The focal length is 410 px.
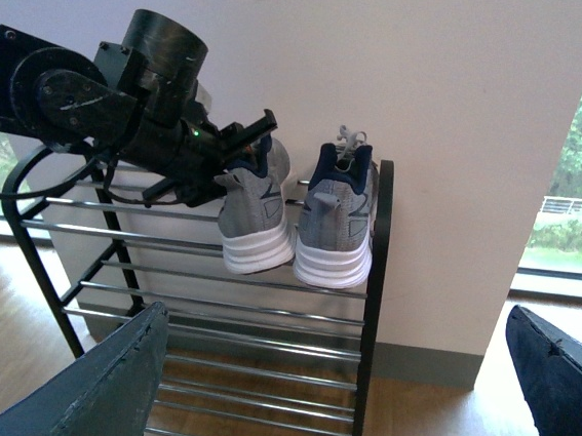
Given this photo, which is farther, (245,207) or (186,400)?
(186,400)

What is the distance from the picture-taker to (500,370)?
0.949 m

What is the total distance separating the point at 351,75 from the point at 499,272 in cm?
42.6

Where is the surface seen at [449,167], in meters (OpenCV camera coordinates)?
(0.239, -0.076, 0.610)

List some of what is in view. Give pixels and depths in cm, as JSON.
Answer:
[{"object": "rack", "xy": [372, 311], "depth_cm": 50.2}]

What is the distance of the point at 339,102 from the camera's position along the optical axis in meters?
0.587

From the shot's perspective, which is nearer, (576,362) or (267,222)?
(576,362)

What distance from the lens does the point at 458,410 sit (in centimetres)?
85.9

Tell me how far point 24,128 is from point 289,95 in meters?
0.394

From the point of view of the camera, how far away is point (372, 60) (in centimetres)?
54.9

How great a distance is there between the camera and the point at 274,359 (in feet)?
3.166

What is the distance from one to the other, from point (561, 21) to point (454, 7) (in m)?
0.128

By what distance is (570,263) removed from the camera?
115.9 centimetres

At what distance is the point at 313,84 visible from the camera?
580mm

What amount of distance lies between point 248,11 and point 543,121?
427 mm

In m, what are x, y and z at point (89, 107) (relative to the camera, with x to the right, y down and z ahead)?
(-0.129, -0.071, 0.267)

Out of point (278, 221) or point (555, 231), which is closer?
point (278, 221)

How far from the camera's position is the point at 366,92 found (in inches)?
22.55
